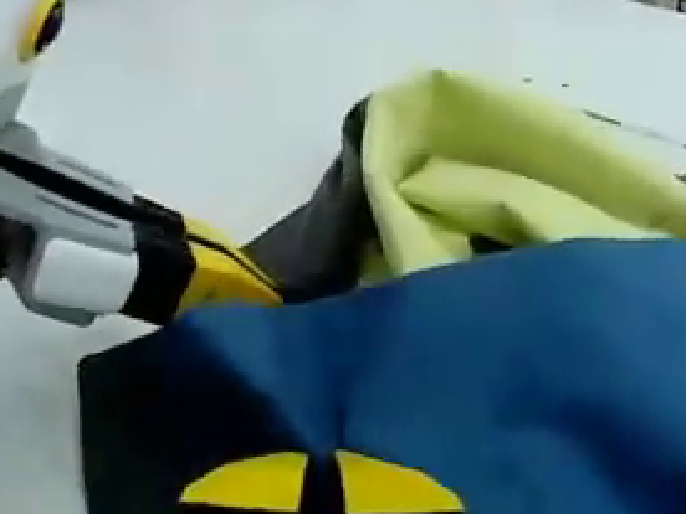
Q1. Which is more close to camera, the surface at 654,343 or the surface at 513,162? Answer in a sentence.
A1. The closer one is the surface at 654,343.

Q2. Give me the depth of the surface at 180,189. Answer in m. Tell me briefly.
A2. 0.323 metres or so.

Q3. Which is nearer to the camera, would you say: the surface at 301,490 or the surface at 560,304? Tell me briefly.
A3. Going with the surface at 301,490.

